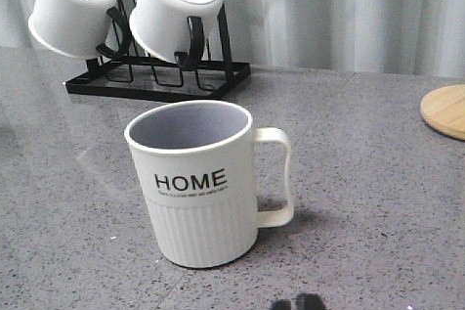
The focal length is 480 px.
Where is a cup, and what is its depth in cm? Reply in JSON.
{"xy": [196, 176], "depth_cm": 29.6}
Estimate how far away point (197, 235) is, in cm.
32.2
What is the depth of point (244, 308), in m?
0.309
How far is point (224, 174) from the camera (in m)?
0.304
